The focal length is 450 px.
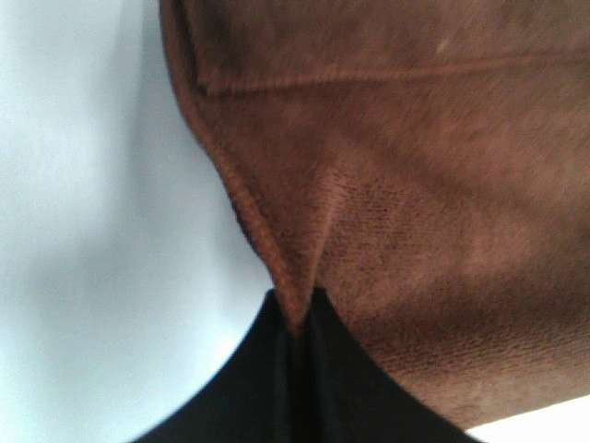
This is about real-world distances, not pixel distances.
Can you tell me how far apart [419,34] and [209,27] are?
7.9 cm

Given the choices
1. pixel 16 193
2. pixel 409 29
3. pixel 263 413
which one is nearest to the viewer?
pixel 263 413

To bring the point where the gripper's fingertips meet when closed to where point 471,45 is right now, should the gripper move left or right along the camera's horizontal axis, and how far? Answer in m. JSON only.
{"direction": "right", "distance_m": 0.070}

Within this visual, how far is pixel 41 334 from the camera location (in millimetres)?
150

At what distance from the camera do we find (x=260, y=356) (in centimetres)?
8.4

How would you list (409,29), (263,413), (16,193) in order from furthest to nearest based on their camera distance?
(409,29) → (16,193) → (263,413)

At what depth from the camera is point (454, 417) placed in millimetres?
150

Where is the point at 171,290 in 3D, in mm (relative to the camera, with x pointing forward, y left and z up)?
(161, 43, -31)

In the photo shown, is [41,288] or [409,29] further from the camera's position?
[409,29]

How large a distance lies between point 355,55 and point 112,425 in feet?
0.52

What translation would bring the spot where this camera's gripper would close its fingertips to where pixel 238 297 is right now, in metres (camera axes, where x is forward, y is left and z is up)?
(0.050, 0.021, -0.004)

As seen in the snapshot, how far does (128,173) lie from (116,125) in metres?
0.02

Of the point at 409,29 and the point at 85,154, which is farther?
the point at 409,29

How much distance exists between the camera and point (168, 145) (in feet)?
0.50

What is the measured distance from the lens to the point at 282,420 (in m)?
0.06

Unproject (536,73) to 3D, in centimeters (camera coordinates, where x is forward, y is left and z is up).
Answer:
(18.9, -10.0, 5.2)

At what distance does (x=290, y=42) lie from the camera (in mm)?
157

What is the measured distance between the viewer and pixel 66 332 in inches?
6.00

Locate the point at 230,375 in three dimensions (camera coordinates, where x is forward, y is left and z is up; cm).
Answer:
(7.8, 1.1, -3.0)

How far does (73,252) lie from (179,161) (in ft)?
0.15

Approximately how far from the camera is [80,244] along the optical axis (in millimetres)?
148

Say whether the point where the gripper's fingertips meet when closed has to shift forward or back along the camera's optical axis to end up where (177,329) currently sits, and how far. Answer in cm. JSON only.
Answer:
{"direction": "forward", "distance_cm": 4.4}

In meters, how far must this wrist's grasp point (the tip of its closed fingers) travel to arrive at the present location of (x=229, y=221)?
0.06

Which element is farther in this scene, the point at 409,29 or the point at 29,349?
the point at 409,29

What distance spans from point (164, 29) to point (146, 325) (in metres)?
0.10

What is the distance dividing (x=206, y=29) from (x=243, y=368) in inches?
4.34

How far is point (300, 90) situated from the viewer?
0.16 metres
